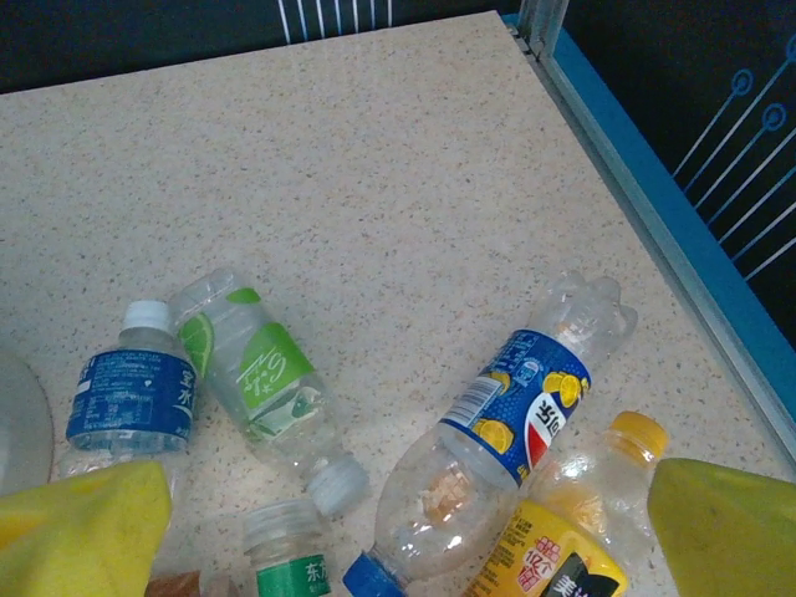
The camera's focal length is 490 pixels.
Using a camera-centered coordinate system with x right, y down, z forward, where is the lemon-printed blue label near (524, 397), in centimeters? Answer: 6.8, 5.1, 26.5
